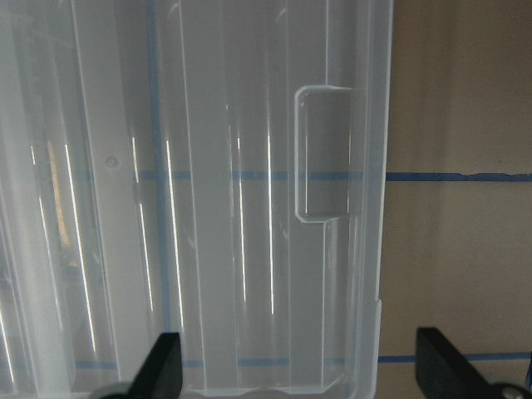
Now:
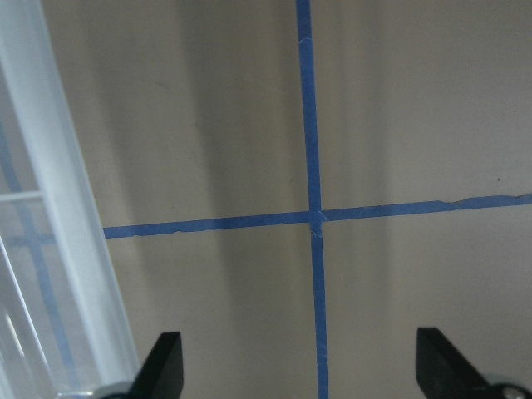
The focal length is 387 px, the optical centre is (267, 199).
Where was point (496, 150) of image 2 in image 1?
[499, 140]
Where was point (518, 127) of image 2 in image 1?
[515, 125]
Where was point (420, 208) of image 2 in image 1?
[445, 177]
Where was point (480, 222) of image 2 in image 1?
[485, 192]
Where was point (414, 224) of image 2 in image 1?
[440, 189]
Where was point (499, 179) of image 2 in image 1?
[500, 161]
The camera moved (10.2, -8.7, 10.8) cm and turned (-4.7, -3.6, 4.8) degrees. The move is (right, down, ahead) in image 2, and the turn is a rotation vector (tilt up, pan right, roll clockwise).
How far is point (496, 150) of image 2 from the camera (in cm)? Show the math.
Same point in image 1: (499, 140)
Lens distortion: small
Without the rotation = (499, 140) rotated by (4.7, 3.6, -4.8) degrees = (531, 82)
Shift in y = 82 - 150 = -68 px
Pixels from centre = 82 - 199 = -117 px
Depth = (focal length * move down - pixels from centre * move ahead) / shift = (387 * (-8.7) - (-117) * 10.8) / (-68) = (-3366.9 - (-1263.6)) / (-68) = -2103.3 / (-68) = 30.9 cm
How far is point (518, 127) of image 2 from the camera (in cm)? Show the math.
Same point in image 1: (515, 125)
Lens distortion: small
Without the rotation = (515, 125) rotated by (4.7, 3.6, -4.8) degrees = (548, 64)
Shift in y = 64 - 127 = -63 px
Pixels from centre = 64 - 199 = -135 px
Depth = (focal length * move down - pixels from centre * move ahead) / shift = (387 * (-8.7) - (-135) * 10.8) / (-63) = (-3366.9 - (-1458)) / (-63) = -1908.9 / (-63) = 30.3 cm
